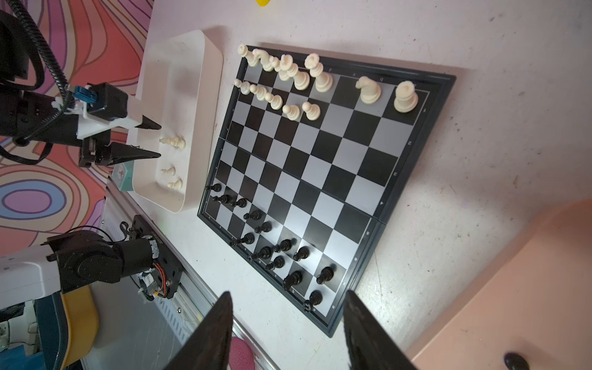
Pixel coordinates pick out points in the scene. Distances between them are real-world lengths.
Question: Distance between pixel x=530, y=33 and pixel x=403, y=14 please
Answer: Straight line: 10 cm.

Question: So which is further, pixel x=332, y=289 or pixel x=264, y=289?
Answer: The more distant is pixel x=264, y=289.

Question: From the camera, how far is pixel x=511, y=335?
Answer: Estimated at 15 cm.

